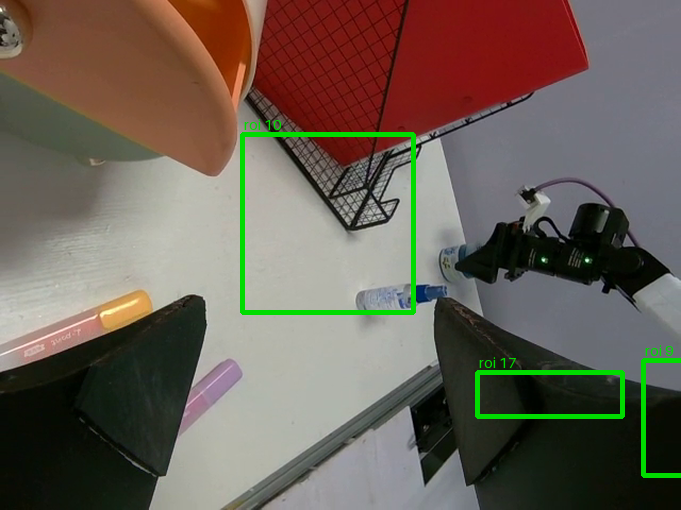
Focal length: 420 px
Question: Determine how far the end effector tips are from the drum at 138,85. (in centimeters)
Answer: approximately 11.7 cm

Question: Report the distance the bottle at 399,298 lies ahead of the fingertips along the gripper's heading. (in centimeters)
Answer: approximately 21.8 cm

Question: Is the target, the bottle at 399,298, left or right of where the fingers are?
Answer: right

